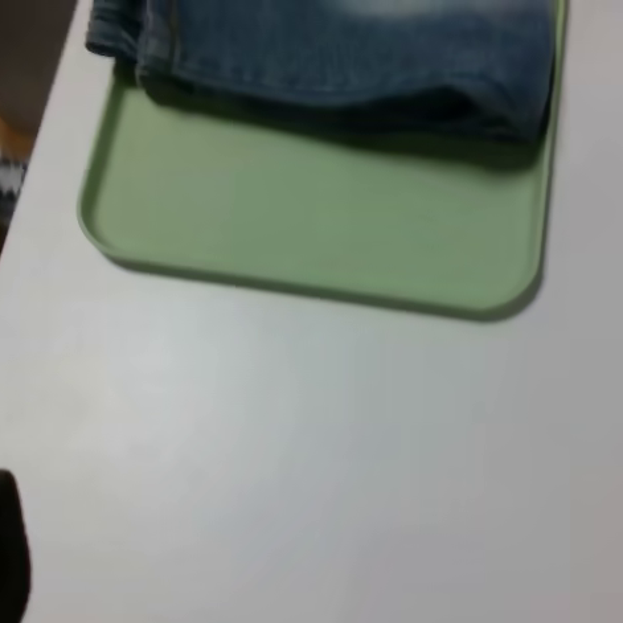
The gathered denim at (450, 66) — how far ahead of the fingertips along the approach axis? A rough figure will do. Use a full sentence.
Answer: The forward offset of the gathered denim at (450, 66) from the gripper's fingertips along the tool axis is 34 cm.
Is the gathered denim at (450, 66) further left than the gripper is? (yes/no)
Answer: No.
